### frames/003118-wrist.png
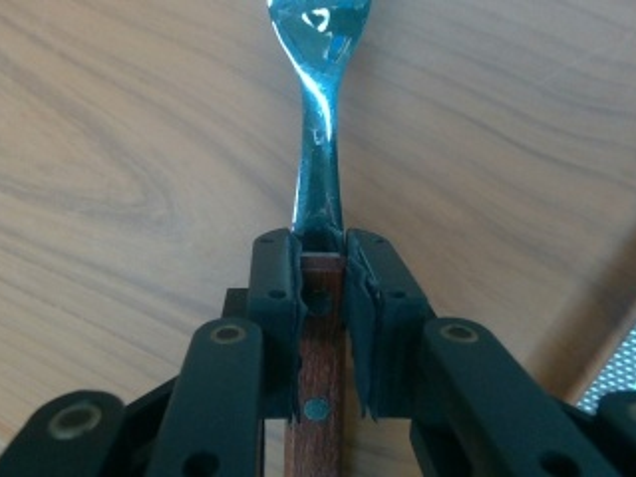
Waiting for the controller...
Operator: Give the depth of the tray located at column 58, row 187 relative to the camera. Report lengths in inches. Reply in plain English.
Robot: From where the picture was taken, the tray located at column 58, row 187 is about 5.3 inches away.
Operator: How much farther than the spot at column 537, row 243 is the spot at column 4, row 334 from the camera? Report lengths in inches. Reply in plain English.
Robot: The difference in camera distance, the spot at column 4, row 334 minus the spot at column 537, row 243, is 0.9 inches.
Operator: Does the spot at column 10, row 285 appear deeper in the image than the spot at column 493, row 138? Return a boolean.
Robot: True
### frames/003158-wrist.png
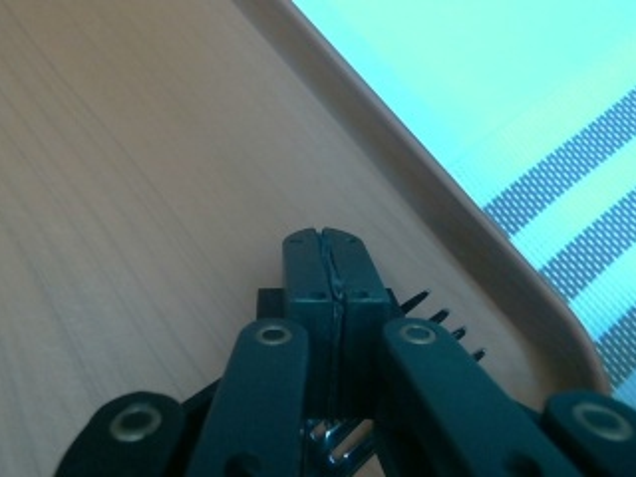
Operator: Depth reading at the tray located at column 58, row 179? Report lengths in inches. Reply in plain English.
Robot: The distance from the camera to the tray located at column 58, row 179 is 4.6 inches.
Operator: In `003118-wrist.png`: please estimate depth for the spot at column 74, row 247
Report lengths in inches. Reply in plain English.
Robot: Seen from the camera, the spot at column 74, row 247 lies at a depth of 5.4 inches.
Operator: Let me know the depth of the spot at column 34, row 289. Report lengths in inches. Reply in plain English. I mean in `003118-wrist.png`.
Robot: The estimated depth of the spot at column 34, row 289 from the camera is 5.5 inches.
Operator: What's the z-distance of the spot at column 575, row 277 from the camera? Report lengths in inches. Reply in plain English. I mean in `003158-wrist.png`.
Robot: The estimated depth of the spot at column 575, row 277 from the camera is 5.0 inches.
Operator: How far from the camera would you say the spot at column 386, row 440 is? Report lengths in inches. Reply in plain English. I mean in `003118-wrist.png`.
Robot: Measured from the camera, the spot at column 386, row 440 is 5.2 inches away.
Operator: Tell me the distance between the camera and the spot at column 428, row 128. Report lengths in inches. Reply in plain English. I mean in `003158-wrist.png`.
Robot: Along the camera's viewing axis, the spot at column 428, row 128 is 5.3 inches out.
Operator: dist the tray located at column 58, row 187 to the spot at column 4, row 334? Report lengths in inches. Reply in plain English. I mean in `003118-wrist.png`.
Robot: Taking depth into account, the tray located at column 58, row 187 and the spot at column 4, row 334 are 2.3 inches apart.
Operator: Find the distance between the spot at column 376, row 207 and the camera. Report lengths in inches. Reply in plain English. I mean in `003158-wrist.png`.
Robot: Seen from the camera, the spot at column 376, row 207 lies at a depth of 4.9 inches.
